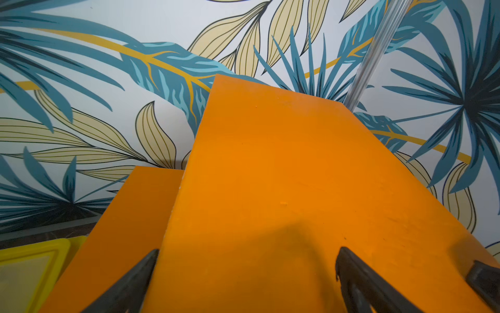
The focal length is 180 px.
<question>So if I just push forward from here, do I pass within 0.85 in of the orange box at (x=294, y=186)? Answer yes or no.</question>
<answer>no</answer>
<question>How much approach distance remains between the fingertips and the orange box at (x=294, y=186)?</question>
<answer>around 5.4 cm</answer>
